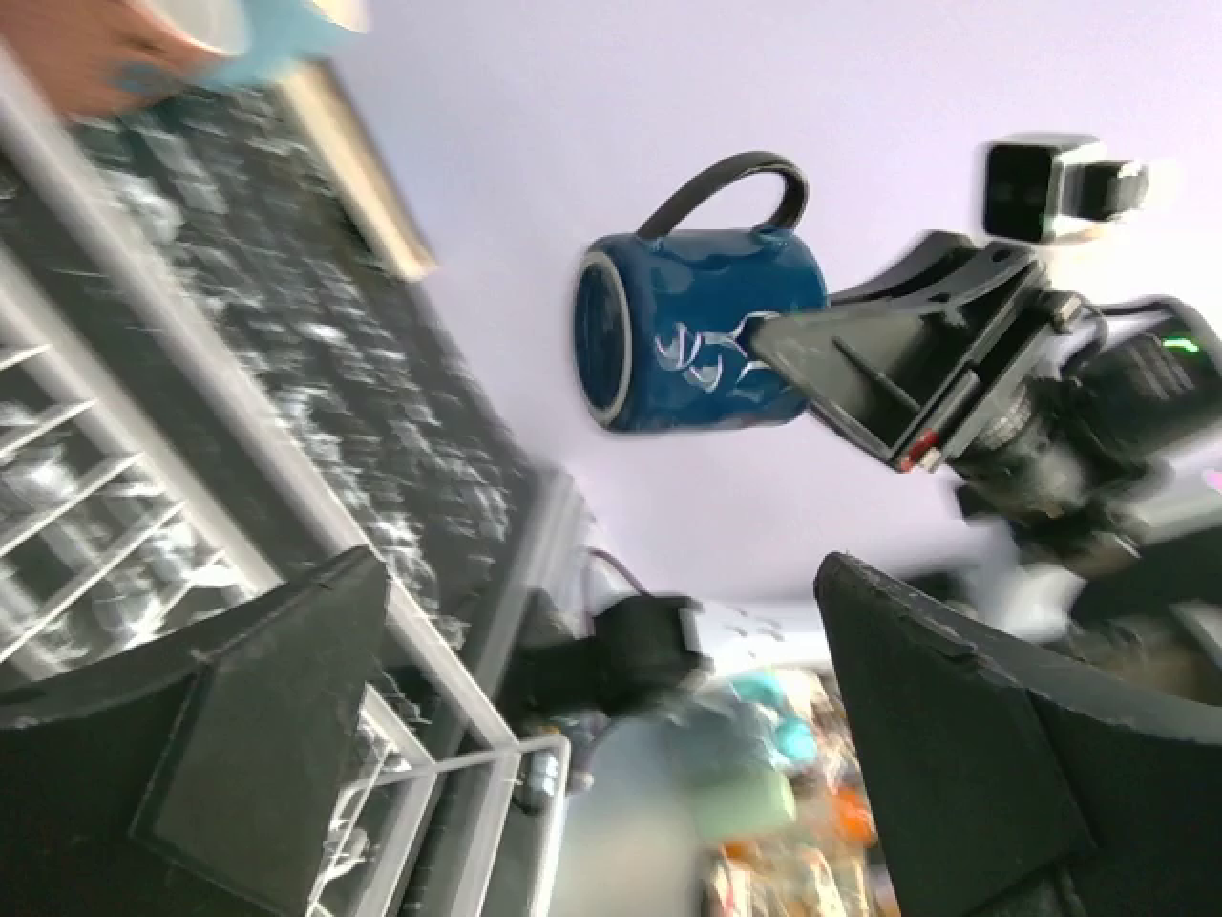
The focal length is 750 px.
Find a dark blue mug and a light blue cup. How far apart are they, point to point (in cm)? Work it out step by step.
Dark blue mug: pixel (673, 304), depth ≈ 28.7 cm
Light blue cup: pixel (316, 37), depth ≈ 46.9 cm
Offset across the image ≈ 29.9 cm
Depth offset = 46.9 − 28.7 = 18.2 cm
Distance = √(offset across the image² + depth offset²) = √(29.9² + 18.2²) = 35.0 cm
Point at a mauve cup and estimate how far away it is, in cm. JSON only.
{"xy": [104, 58], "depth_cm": 33.5}
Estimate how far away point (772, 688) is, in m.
0.958
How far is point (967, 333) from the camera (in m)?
0.300
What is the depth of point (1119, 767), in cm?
6.3
